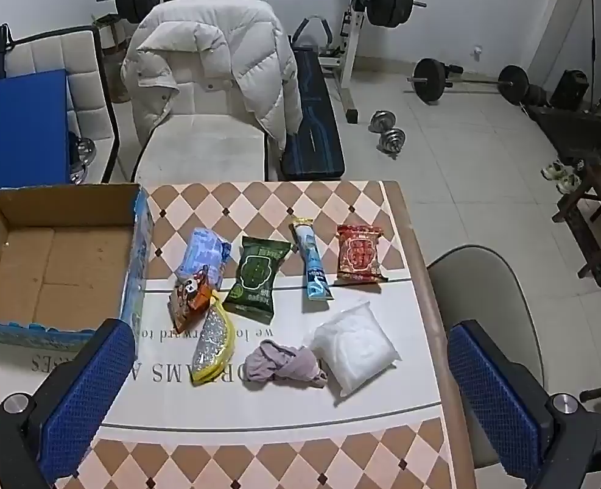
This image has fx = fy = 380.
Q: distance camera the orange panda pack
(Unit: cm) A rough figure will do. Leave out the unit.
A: 52
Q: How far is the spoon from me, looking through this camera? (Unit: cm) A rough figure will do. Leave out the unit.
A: Not found
